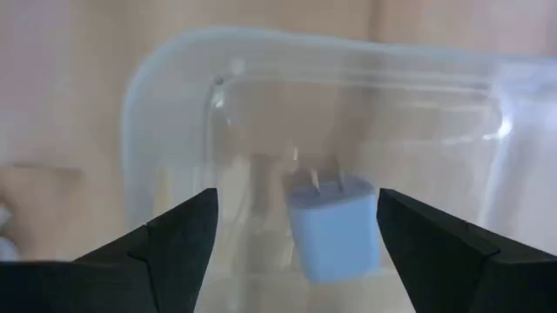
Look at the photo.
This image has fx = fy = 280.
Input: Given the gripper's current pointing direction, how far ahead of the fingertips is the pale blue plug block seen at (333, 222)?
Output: About 2.8cm.
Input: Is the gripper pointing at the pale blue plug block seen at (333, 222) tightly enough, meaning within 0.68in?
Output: No.
